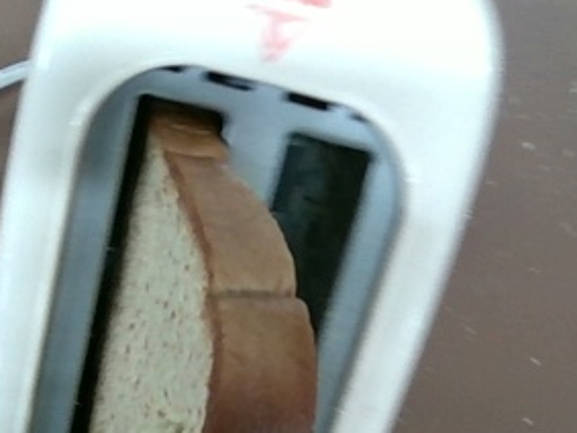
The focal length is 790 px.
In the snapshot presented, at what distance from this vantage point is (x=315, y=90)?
0.688ft

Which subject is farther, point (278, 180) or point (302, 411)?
point (278, 180)

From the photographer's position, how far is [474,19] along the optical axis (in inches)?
8.31

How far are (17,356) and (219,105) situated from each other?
9.4cm

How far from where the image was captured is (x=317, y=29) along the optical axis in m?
0.204

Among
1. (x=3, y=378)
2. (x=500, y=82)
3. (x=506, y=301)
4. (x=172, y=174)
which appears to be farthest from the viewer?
(x=506, y=301)

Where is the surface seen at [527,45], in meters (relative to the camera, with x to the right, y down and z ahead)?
(0.110, -0.078, 0.368)

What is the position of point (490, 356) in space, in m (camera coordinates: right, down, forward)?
(0.106, 0.073, 0.413)

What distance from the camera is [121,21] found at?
201mm

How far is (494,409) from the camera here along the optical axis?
16.62 inches

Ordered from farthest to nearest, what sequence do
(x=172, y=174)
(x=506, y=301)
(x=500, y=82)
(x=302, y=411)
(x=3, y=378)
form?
(x=506, y=301) > (x=500, y=82) > (x=3, y=378) > (x=172, y=174) > (x=302, y=411)

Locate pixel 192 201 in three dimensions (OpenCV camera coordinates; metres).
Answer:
(-0.021, -0.003, 0.174)

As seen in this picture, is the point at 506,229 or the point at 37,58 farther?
the point at 506,229

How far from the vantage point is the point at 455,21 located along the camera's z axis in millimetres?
209

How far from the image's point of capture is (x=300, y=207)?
22.6cm

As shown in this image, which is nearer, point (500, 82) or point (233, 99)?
point (233, 99)

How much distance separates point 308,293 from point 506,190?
0.187 meters

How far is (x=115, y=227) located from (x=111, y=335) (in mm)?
31

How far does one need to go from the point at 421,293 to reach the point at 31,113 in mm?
120

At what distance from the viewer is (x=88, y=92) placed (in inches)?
8.12

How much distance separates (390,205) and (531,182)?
0.619ft

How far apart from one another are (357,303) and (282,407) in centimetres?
10.3

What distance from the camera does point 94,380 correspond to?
0.236 m
